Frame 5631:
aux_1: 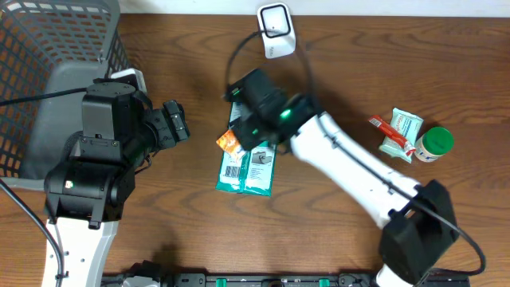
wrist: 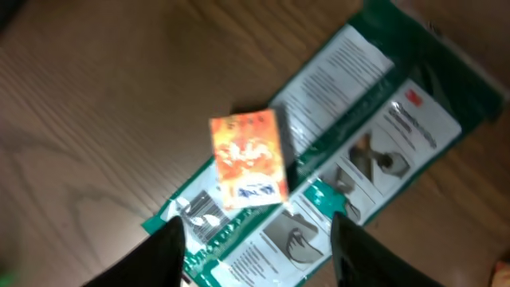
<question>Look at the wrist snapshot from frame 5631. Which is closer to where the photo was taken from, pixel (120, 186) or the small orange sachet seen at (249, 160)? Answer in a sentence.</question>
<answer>The nearer one is the small orange sachet seen at (249, 160).</answer>
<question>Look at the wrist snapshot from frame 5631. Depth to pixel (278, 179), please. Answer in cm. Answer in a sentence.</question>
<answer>The camera is 21 centimeters from pixel (278, 179).</answer>
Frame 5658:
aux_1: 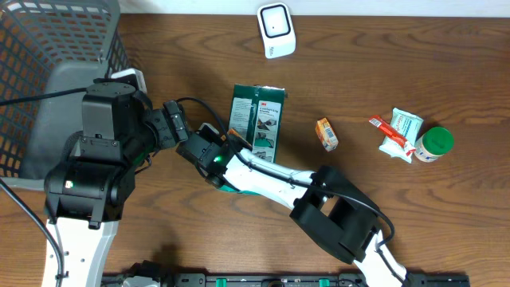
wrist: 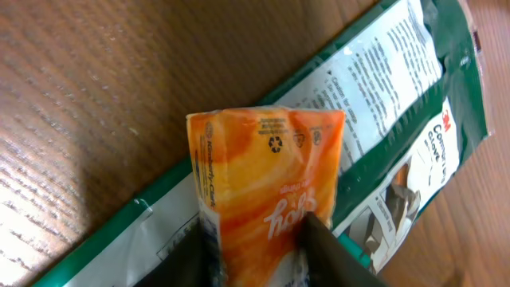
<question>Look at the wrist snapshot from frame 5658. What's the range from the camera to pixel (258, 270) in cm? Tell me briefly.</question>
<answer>Looks like 8 centimeters.</answer>
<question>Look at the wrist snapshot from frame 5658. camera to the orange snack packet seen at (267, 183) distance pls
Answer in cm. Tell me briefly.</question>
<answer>About 7 centimeters.</answer>
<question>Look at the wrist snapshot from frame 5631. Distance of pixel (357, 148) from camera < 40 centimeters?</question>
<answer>Yes</answer>
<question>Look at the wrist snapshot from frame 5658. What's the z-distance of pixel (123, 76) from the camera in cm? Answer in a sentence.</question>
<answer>That's 8 centimeters.</answer>
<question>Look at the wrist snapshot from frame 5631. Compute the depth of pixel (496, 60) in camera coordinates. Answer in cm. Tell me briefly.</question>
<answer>22 centimeters or so.</answer>
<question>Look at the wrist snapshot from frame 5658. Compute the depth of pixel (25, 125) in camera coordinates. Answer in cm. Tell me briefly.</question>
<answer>Somewhere near 7 centimeters.</answer>
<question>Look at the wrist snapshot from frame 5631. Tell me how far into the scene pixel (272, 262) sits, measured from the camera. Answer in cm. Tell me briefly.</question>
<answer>Maybe 22 centimeters.</answer>
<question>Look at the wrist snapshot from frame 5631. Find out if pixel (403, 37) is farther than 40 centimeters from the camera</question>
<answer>No</answer>
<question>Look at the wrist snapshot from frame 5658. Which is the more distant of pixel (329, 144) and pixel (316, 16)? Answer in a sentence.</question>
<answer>Pixel (316, 16) is further away.</answer>
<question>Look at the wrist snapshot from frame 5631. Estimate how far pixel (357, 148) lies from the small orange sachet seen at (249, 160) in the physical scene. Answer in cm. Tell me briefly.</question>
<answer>Close to 9 centimeters.</answer>
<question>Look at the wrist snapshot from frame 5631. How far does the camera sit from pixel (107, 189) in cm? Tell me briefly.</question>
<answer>Somewhere near 25 centimeters.</answer>
